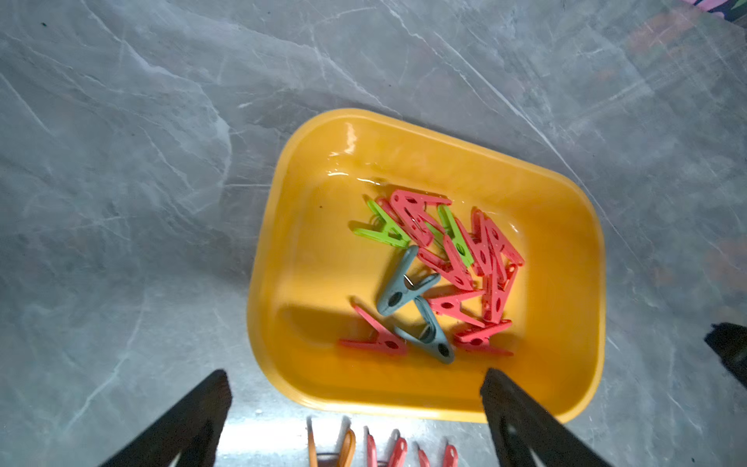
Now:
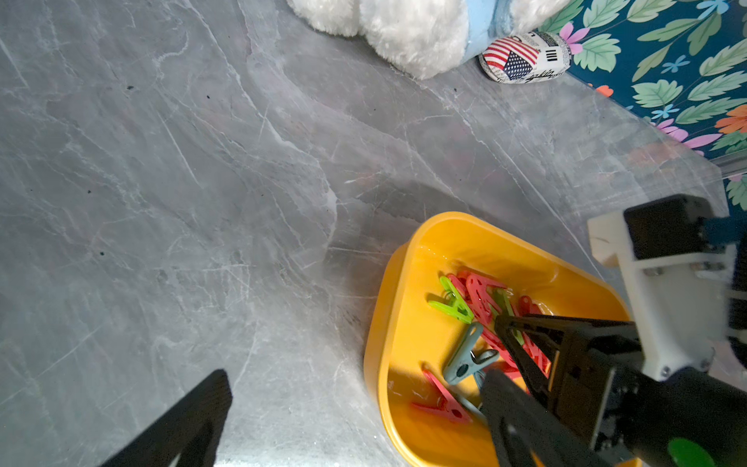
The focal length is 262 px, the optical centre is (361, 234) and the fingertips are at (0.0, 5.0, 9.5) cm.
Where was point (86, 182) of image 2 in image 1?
out of view
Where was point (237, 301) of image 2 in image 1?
[118, 257]
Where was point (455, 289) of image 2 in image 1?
[384, 213]
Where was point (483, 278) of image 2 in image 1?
[420, 196]
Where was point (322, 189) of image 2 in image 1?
[209, 118]
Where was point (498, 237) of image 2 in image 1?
[419, 138]
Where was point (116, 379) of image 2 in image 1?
out of view
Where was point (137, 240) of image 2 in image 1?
out of view
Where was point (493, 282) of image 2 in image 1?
[433, 199]
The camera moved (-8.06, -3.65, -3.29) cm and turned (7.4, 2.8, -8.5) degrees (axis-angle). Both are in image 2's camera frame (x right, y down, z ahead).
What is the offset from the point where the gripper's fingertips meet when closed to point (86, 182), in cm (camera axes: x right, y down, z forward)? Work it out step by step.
In image 1: out of view, so can't triangulate
Depth ≈ 18.6 cm
Right of the camera ≈ -19.6 cm
Down from the camera ≈ -3.5 cm
Offset = (right, down, depth) - fingertips = (-19.6, -3.5, 18.6) - (0.0, 5.0, 9.5) = (-19.6, -8.5, 9.1) cm
Between the fingers? no
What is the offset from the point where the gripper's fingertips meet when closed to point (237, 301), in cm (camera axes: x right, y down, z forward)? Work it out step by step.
In image 1: (118, 257)
Lens distortion: small
Corrected for the turn = (118, 257) rotated by (-7.4, -2.8, 8.5) degrees = (87, 254)
Shift in x = 87 - 237 = -150 px
Pixels from centre = 87 - 361 = -274 px
Depth = (focal length * move right - pixels from centre * move ahead) / shift = (262 * (-8.06) - (-274) * (-3.29)) / (-150) = (-2111.72 - 901.46) / (-150) = -3013.18 / (-150) = 20.1 cm
Right of the camera ≈ -9.5 cm
Down from the camera ≈ 4.8 cm
Offset = (right, down, depth) - fingertips = (-9.5, 4.8, 20.1) - (0.0, 5.0, 9.5) = (-9.5, -0.2, 10.6) cm
Between the fingers? no
